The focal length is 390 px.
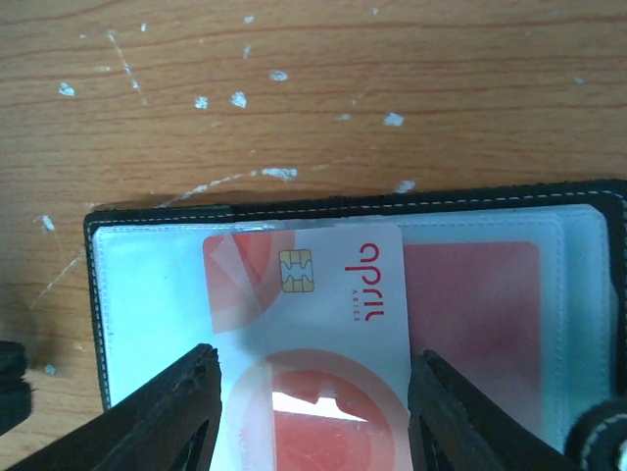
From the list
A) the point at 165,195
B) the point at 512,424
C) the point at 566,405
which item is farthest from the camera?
the point at 165,195

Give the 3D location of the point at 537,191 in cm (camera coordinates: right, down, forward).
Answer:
(5.4, -1.0, 9.2)

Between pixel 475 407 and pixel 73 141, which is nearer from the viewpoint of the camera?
pixel 475 407

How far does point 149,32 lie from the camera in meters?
0.117

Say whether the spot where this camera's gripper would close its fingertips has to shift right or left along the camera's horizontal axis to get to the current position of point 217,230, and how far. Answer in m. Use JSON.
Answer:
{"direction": "left", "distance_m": 0.028}

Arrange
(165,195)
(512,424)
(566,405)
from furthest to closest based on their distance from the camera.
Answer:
(165,195)
(566,405)
(512,424)

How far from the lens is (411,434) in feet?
0.300

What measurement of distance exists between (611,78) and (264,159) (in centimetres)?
8.7

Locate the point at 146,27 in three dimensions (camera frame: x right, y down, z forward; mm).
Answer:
(-52, -63, 117)

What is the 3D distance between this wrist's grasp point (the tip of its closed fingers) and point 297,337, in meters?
0.011

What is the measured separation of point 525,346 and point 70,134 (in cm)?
15.3

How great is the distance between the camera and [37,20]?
0.420 ft

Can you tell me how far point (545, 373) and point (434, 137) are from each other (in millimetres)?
65

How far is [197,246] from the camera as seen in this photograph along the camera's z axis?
11.0 cm

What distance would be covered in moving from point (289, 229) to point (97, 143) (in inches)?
2.99

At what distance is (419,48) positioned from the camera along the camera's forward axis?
9.7 cm

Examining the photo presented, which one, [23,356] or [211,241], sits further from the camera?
[23,356]

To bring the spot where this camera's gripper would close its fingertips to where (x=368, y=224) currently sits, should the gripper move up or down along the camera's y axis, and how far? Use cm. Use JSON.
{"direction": "up", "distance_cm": 3.5}

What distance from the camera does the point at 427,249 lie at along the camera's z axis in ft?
0.317

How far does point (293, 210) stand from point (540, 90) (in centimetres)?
6.9

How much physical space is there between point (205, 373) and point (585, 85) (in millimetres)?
109

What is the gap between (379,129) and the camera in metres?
0.102

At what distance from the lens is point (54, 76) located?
0.129 metres

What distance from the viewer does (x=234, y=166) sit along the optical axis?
11.4cm

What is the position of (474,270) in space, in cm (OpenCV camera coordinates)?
(4.0, 0.9, 9.5)

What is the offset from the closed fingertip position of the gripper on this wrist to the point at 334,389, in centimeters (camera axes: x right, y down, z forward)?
(0.4, 0.9, 0.8)

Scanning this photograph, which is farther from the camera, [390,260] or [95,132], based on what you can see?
[95,132]
